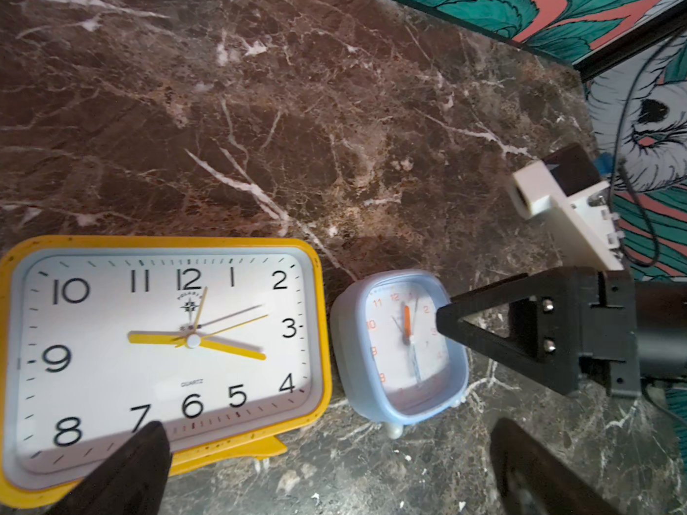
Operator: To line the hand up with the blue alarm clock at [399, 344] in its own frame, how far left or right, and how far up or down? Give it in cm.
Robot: Aligning the claw with the blue alarm clock at [399, 344] in the end effector's frame takes 4.9 centimeters right and 6.6 centimeters down.
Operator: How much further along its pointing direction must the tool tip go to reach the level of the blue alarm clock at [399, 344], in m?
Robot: 0.109 meters from the fingertips.
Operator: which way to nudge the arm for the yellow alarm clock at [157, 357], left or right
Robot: Left, that's it.
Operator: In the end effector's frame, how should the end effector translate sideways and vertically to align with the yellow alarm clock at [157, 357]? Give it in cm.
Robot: The alignment correction needed for the yellow alarm clock at [157, 357] in the gripper frame is 8.2 centimeters left and 2.8 centimeters down.
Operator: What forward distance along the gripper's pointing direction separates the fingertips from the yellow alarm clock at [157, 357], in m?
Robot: The yellow alarm clock at [157, 357] is 0.059 meters ahead.
